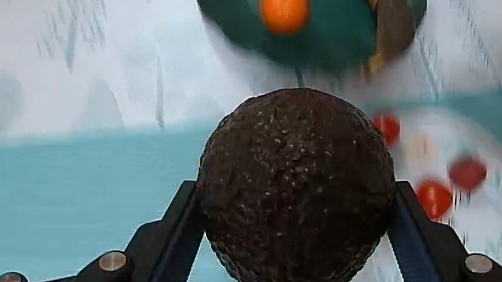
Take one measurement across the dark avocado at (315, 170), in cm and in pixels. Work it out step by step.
Physical size: about 5.9 cm
Endpoints: (222, 263), (367, 119)
Size in the image = sqrt((367 - 222)^2 + (263 - 119)^2) = 204 px
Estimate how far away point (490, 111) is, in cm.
33.8
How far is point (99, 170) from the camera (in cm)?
28.8
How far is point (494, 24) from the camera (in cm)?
38.9
